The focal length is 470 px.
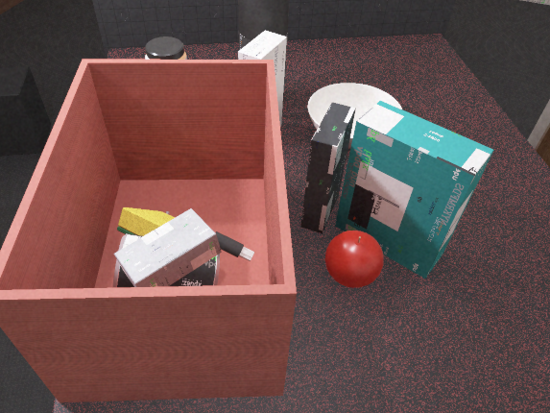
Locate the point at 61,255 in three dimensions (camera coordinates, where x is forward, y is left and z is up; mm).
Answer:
(532, 242, -56)

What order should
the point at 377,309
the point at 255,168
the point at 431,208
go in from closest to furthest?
the point at 431,208 → the point at 377,309 → the point at 255,168

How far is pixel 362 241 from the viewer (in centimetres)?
63.0

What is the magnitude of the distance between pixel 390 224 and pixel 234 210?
9.61 inches

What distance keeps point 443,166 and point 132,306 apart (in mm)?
376

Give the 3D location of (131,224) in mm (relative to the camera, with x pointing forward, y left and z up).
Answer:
(641, 196, -24)

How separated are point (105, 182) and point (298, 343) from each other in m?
0.367

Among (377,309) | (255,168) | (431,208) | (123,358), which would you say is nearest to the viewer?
(123,358)

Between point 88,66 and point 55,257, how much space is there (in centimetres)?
27.5

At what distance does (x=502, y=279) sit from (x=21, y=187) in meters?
1.974

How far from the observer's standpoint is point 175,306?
1.323ft

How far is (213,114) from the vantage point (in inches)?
27.85

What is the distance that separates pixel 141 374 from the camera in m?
0.496

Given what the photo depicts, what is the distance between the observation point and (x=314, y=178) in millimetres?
658

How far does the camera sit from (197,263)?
48.3 centimetres

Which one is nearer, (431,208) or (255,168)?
(431,208)

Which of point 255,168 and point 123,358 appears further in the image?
point 255,168

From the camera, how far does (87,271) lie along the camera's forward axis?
24.39 inches

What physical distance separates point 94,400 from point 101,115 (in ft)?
1.282

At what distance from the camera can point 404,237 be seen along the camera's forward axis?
66.0cm

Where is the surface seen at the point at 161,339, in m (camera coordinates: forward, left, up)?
(0.444, 0.107, -0.126)

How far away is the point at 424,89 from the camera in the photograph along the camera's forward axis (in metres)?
1.022
